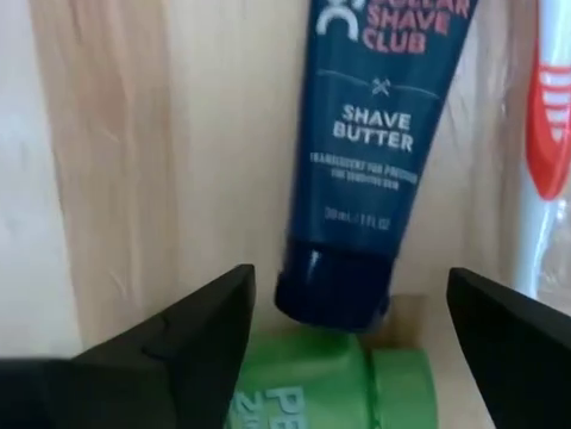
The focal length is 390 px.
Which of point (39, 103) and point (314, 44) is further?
point (39, 103)

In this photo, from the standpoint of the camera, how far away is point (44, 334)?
131 millimetres

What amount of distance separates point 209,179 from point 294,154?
26 mm

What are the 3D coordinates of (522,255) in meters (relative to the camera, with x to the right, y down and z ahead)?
(0.067, 0.012, 0.103)

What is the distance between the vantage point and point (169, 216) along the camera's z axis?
0.386ft

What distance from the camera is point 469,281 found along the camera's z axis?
90 millimetres

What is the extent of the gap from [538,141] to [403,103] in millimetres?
36

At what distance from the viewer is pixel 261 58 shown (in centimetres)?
10.6

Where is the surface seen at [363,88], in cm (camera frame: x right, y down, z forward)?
(1.8, -2.9, 8.9)

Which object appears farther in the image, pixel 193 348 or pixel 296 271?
pixel 296 271

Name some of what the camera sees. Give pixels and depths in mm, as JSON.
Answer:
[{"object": "green bottle", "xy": [315, 381], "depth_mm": 99}, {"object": "dark navy tube", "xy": [369, 131], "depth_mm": 90}, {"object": "red-and-white toothbrush", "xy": [551, 119], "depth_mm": 89}]

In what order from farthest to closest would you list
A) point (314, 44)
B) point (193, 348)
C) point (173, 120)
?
point (173, 120) > point (314, 44) > point (193, 348)

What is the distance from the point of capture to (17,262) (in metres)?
0.128

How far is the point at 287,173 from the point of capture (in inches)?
4.34

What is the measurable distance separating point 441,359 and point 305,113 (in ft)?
0.270

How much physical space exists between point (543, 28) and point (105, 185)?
0.126 m

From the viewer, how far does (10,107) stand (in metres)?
0.120

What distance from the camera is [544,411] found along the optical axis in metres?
0.064
